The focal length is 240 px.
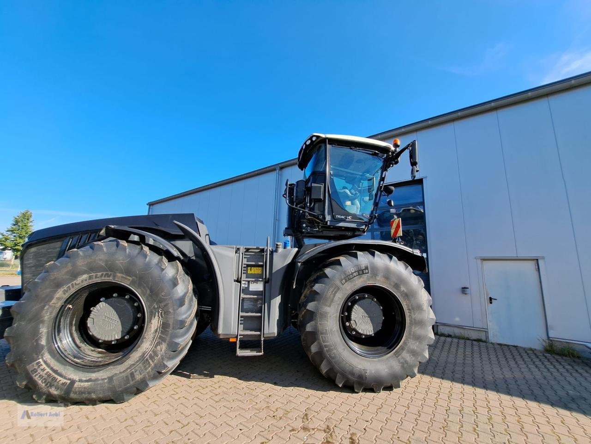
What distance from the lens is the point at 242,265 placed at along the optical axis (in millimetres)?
2848

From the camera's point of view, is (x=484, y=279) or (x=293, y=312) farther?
(x=484, y=279)

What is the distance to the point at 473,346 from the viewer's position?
190 inches

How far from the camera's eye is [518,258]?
16.7 feet

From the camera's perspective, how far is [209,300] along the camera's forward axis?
119 inches

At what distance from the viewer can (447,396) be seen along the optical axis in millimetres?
2611

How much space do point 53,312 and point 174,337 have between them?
45.8 inches

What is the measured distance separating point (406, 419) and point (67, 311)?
11.2 ft

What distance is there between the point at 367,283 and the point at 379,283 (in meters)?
0.15

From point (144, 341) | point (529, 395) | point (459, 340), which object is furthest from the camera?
point (459, 340)

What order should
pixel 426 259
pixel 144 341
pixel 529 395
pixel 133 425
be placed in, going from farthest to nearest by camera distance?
pixel 426 259 → pixel 529 395 → pixel 144 341 → pixel 133 425

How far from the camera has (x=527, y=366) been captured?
12.4ft

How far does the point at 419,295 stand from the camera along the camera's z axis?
9.06 ft

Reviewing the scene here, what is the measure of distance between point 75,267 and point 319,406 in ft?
9.01

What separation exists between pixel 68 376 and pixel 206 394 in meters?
1.23

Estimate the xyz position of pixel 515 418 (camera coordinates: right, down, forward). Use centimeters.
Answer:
(205, 182, 224)

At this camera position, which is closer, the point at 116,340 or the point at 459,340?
the point at 116,340

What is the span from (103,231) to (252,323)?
1993mm

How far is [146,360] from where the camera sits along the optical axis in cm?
226

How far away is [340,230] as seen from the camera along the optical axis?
143 inches

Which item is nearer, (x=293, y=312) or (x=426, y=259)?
(x=293, y=312)

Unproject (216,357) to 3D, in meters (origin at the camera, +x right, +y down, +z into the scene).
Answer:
(-1.14, 1.96, 3.48)

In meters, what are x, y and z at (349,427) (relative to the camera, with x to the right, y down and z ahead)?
(0.45, 1.71, 2.01)
